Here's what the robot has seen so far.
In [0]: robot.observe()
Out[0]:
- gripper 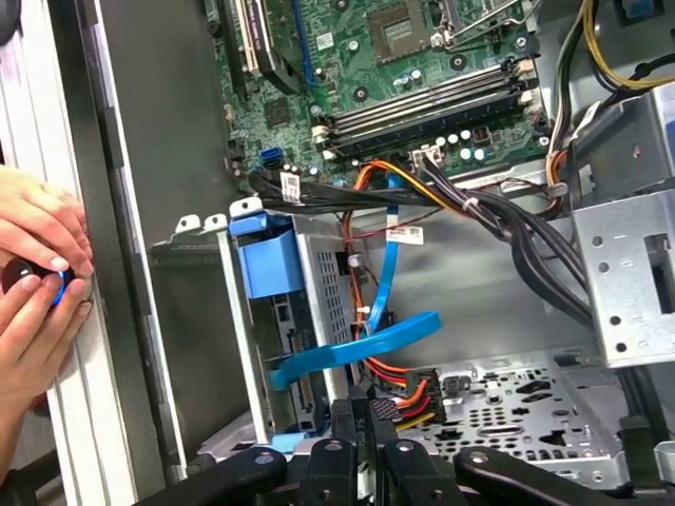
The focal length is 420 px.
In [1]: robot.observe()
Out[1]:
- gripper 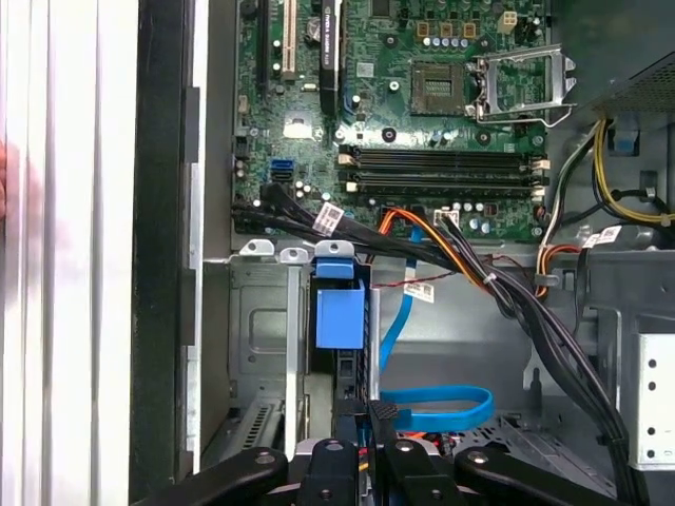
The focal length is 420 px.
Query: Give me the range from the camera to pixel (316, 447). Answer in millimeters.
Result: 117 millimetres
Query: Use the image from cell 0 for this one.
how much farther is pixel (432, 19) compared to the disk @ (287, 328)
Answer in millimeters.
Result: 109 millimetres
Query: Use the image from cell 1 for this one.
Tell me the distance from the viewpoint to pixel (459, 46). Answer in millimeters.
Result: 329 millimetres
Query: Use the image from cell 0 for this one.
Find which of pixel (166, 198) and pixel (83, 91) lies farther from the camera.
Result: pixel (166, 198)
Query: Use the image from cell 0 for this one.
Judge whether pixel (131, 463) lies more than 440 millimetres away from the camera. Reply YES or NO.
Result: NO
